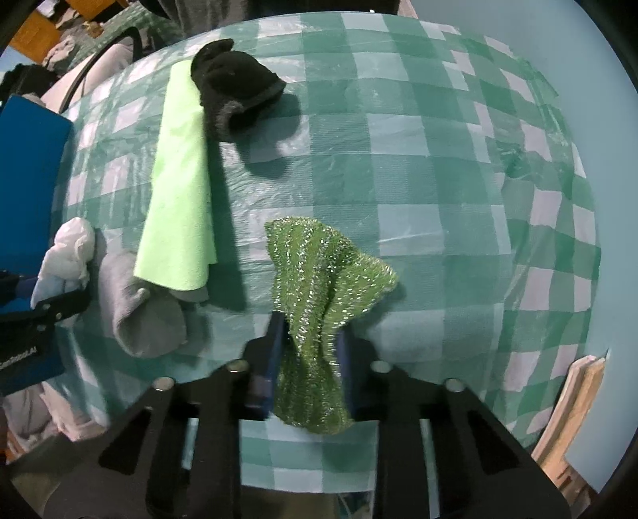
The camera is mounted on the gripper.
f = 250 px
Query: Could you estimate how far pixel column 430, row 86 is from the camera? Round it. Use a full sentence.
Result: Seen from the camera, pixel column 430, row 86 lies at a depth of 12 cm.
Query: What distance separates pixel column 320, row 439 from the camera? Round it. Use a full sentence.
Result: The range from the camera to pixel column 320, row 439 is 13 cm.
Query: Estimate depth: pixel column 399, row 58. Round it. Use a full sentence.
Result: In camera coordinates, pixel column 399, row 58 has a depth of 12 cm.
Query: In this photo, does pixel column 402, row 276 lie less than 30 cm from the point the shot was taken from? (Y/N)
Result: Y
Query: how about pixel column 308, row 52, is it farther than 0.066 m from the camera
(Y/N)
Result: Y
